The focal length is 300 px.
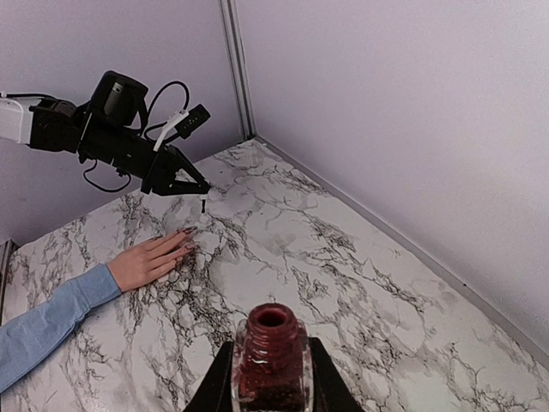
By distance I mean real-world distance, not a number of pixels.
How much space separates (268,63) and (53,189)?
0.60 metres

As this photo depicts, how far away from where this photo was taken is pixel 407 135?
38.2 centimetres

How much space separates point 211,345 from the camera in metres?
0.35

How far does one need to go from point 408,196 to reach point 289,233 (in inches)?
8.00

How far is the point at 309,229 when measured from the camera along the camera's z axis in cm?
49.1

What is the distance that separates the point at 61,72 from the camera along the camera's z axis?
0.49 m

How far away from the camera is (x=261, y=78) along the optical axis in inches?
25.88

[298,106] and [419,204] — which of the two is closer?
[419,204]

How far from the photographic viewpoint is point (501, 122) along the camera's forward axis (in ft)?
0.81

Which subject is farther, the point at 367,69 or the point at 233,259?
the point at 233,259

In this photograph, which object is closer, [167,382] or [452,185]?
[167,382]

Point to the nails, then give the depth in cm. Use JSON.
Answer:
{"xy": [191, 229], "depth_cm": 51.9}

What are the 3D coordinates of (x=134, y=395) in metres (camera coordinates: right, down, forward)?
(-0.169, 0.243, 0.296)

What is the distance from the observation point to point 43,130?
0.31m

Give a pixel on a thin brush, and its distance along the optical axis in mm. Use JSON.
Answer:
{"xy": [203, 203], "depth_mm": 578}

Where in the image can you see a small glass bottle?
(272, 348)

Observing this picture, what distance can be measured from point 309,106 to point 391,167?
0.696ft

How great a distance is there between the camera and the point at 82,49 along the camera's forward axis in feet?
1.62

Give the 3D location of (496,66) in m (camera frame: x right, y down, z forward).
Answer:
(0.242, -0.145, 0.224)

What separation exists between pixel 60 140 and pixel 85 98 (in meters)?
0.30
